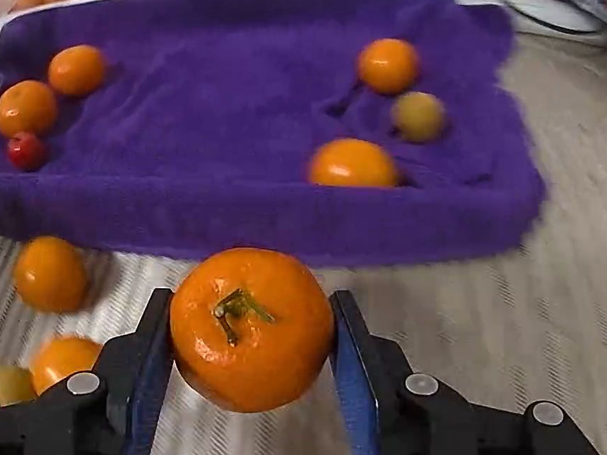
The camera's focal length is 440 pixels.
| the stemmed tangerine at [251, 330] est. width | 40 millimeters |
